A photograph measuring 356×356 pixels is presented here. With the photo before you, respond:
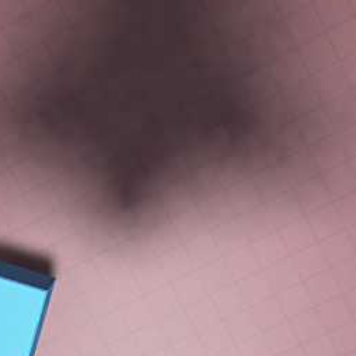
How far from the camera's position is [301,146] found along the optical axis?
20.7 cm

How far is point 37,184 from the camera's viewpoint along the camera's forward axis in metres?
0.20

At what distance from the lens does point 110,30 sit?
0.662 ft

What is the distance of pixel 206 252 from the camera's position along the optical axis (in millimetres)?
208

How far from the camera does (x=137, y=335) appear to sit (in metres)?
0.21

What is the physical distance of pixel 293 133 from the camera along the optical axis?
20.7 centimetres

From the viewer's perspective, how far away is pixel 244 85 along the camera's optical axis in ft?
0.67

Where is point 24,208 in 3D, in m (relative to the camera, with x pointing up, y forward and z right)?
(-0.010, 0.204, -0.054)

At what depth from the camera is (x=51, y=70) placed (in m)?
0.20

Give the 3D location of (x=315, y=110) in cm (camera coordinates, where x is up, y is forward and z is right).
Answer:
(2.2, 20.7, 4.5)

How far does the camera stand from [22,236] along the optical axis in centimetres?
20.4
